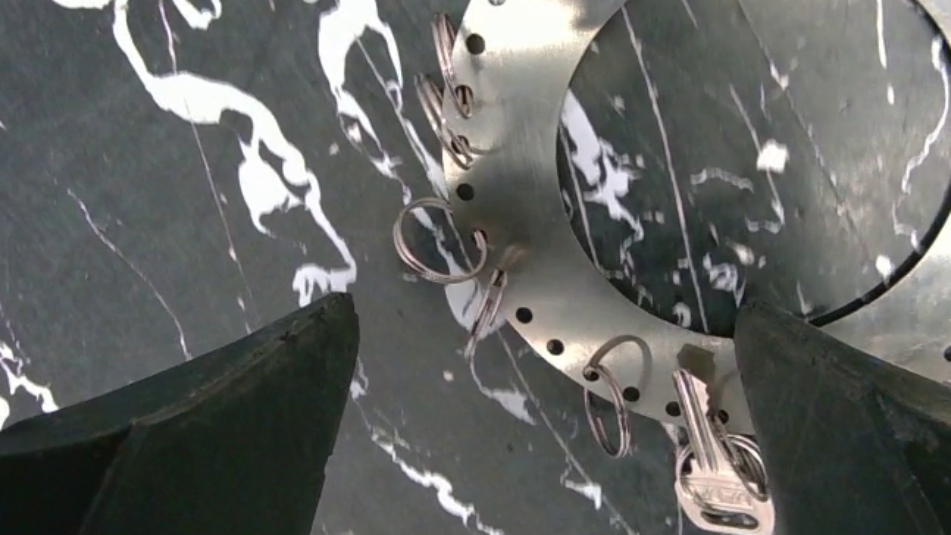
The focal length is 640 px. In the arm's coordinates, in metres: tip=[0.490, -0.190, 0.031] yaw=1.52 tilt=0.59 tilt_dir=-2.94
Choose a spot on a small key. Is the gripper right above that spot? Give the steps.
Small key: pixel (728, 507)
Going straight down, the gripper lands at: (550, 295)
Error right in the picture ≈ 0.048 m
Error up in the picture ≈ -0.057 m
Picture right, in the arm's axes = (cos(yaw), sin(yaw)) = (cos(1.52), sin(1.52)) = (0.051, 0.999)
Picture up, in the arm's axes = (-sin(yaw), cos(yaw)) = (-0.999, 0.051)
Move = error right * picture right + error up * picture up = 0.048 * (0.051, 0.999) + (-0.057) * (-0.999, 0.051) = (0.059, 0.045) m
Target = tip + move = (0.490, -0.190) + (0.059, 0.045) = (0.549, -0.145) m
Distance to move = sqrt(0.059^2 + 0.045^2) = 0.074 m
Lined up (within 0.02 m)? 0.074 >= 0.02, so no
